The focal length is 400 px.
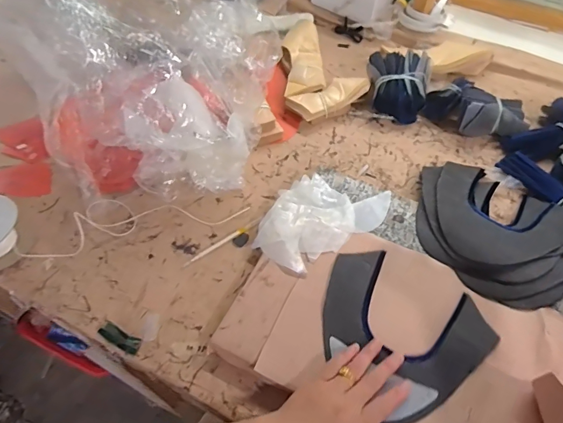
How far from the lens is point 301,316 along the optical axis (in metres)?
0.484

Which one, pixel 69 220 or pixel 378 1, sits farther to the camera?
pixel 378 1

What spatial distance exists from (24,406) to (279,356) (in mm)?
1023

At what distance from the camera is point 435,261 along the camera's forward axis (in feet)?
1.693

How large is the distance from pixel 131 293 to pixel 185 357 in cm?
11.2

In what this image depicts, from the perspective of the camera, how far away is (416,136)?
0.666 m

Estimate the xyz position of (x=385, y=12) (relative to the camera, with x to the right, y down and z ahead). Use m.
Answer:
(0.221, -0.423, 0.803)

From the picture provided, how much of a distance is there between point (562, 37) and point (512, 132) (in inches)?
14.49

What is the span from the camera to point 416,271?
507 mm

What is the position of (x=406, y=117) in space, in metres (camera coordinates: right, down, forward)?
(0.218, -0.164, 0.666)

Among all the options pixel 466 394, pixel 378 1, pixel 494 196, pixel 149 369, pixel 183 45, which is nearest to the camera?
pixel 466 394

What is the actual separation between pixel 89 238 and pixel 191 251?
0.452 ft

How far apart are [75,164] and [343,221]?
1.310 feet

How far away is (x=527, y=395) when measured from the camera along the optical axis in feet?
1.377

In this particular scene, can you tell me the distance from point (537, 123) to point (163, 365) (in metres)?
0.713

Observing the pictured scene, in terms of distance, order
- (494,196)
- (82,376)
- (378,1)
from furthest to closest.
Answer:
(82,376)
(378,1)
(494,196)

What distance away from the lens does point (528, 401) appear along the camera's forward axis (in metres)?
0.417

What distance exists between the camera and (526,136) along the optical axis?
617 millimetres

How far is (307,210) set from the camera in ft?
1.842

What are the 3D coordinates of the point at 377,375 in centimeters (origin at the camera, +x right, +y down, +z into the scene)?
(10.5, 17.6, 43.3)

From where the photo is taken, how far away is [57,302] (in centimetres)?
52.5

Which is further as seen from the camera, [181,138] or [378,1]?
[378,1]

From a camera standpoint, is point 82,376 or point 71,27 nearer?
point 71,27
